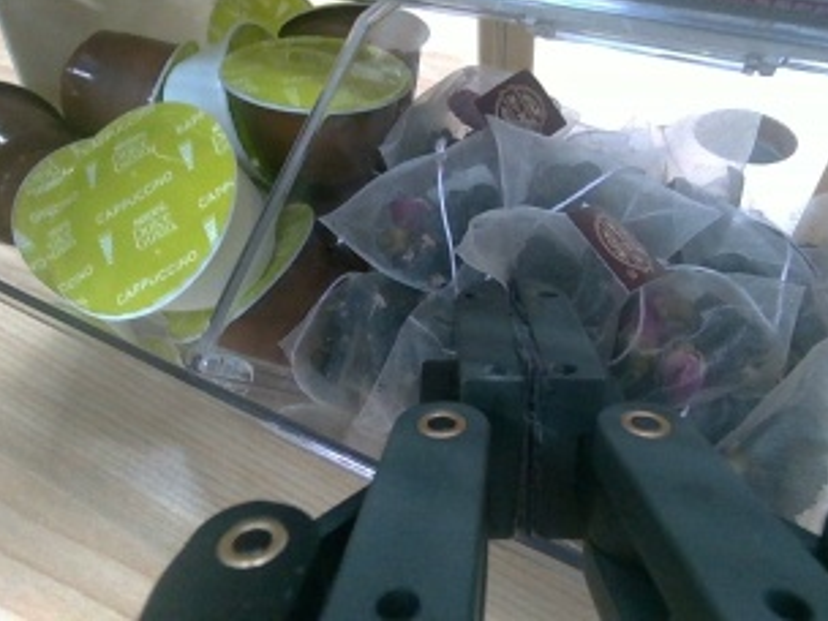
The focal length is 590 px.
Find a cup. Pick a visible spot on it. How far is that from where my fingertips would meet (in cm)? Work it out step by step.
Where the fingertips would meet: pixel (503, 328), depth ≈ 11.2 cm
Cup: pixel (118, 64), depth ≈ 18.6 cm
Ahead = object depth - fingertip depth = 18.6 - 11.2 = 7.4 cm
Right of the fingertips ≈ -11.6 cm
Down from the fingertips ≈ -7.9 cm
Total distance = √(ahead² + right² + down²) = √(7.4² + (-11.6)² + (-7.9)²) = 15.9 cm
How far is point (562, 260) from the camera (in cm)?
11.8
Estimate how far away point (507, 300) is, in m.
0.11
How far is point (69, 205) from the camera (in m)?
0.14
